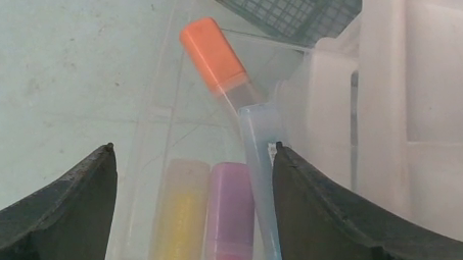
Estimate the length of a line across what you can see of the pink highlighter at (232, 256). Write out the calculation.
Physical size ≈ 2.2 cm
Edge pixels: (205, 255), (251, 257)
Apparent size = √((251 − 205)² + (257 − 255)²) = 46 px
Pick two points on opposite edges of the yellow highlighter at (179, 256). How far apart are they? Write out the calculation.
Physical size ≈ 2.3 cm
Edge pixels: (152, 252), (199, 259)
Apparent size = √((199 − 152)² + (259 − 252)²) = 48 px
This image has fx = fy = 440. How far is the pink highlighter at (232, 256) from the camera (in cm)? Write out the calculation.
Distance = focal length × physical size / apparent size = 440 × 2.2 / 46 = 21.0 cm
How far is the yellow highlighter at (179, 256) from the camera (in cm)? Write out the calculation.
Distance = focal length × physical size / apparent size = 440 × 2.3 / 48 = 21.1 cm
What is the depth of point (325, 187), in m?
0.106
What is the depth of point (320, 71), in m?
0.278
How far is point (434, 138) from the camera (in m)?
0.195
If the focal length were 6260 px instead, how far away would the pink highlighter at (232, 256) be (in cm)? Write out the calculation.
Distance = focal length × physical size / apparent size = 6260 × 2.2 / 46 = 299.4 cm
